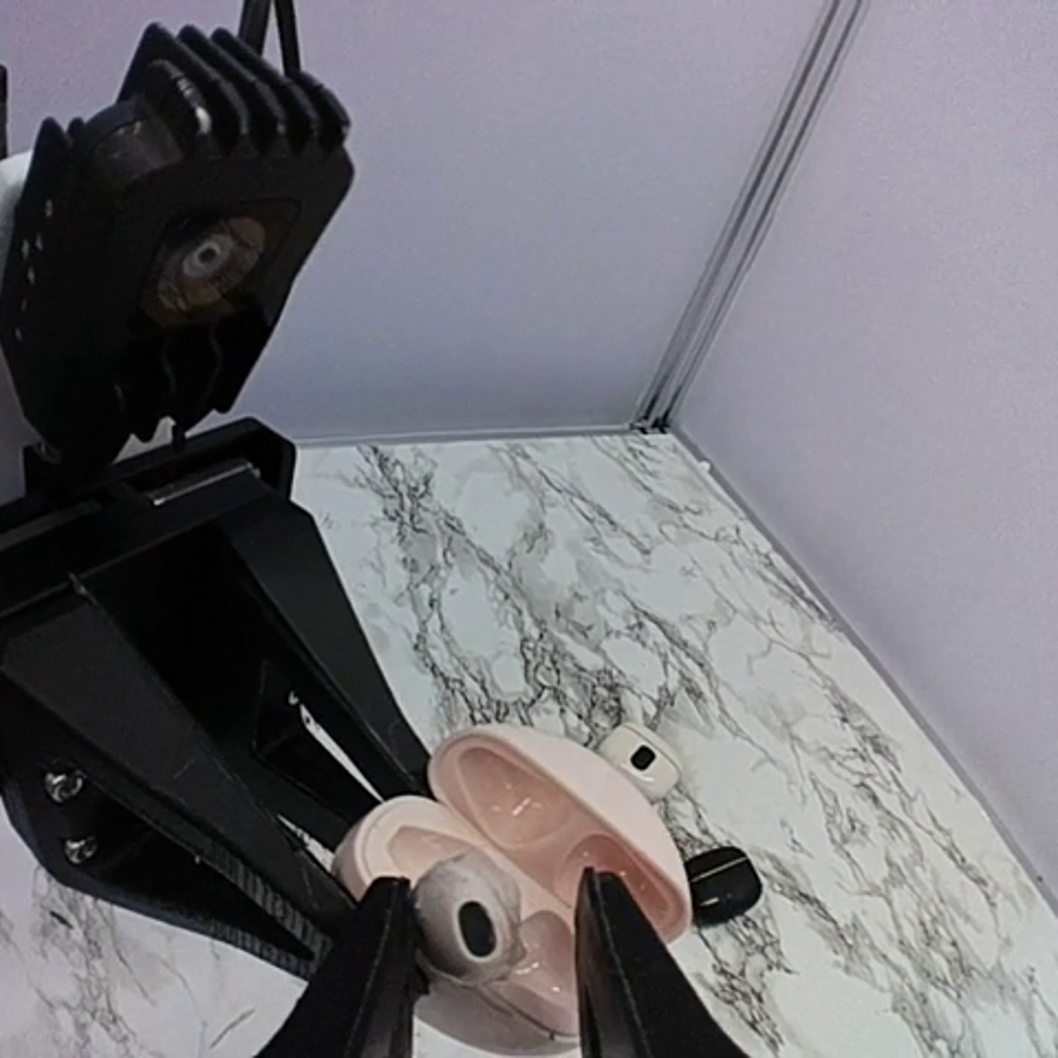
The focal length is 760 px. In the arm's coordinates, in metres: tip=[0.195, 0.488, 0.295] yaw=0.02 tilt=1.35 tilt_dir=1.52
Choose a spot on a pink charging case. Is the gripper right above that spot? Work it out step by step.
Pink charging case: pixel (532, 799)
Going straight down, the gripper lands at: (499, 909)
Gap right in the image: about 0.005 m
Gap up in the image: about 0.019 m
Image right, in the arm's axes = (cos(yaw), sin(yaw)) = (cos(0.02), sin(0.02)) = (1.000, 0.020)
Image up, in the arm's axes = (-sin(yaw), cos(yaw)) = (-0.020, 1.000)
Move = gap right * image right + gap up * image up = 0.005 * (1.000, 0.020) + 0.019 * (-0.020, 1.000) = (0.005, 0.019) m
Target = tip + move = (0.195, 0.488) + (0.005, 0.019) = (0.200, 0.507) m
Length of the move = sqrt(0.005^2 + 0.019^2) = 0.01965 m
Lined up (within 0.02 m)? 0.01965 < 0.02, so yes
